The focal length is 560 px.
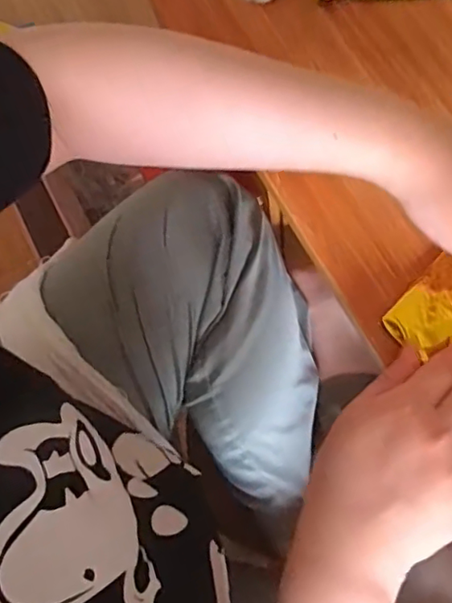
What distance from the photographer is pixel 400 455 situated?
29.2 cm

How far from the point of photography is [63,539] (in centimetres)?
28.9

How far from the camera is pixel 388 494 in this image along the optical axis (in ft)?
0.950

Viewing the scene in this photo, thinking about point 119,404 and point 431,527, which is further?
point 119,404

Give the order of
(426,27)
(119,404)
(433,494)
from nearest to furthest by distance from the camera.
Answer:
(433,494) < (426,27) < (119,404)

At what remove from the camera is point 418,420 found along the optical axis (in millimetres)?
295

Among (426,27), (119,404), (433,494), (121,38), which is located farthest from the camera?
(119,404)

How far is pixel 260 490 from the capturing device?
1.874 ft

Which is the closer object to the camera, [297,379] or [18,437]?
[18,437]

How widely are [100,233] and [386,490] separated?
15.71 inches

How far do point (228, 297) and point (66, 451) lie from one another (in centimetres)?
25.7

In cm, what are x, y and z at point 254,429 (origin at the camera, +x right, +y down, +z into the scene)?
(3.1, 12.1, 55.1)

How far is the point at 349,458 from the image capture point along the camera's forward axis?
1.006 ft

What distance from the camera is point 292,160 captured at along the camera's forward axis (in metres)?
0.327

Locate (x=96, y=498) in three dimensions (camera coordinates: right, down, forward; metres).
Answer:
(-0.066, 0.103, 0.318)

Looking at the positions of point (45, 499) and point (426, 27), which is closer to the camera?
point (45, 499)

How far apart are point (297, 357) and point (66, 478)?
0.300 meters

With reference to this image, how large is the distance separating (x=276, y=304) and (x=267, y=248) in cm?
5.7

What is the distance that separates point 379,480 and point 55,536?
16.0cm

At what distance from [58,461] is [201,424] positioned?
0.918ft

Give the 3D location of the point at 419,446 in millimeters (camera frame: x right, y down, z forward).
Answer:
(102, 75, 290)

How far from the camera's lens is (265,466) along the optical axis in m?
0.558

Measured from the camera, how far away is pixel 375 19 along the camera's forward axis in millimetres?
394
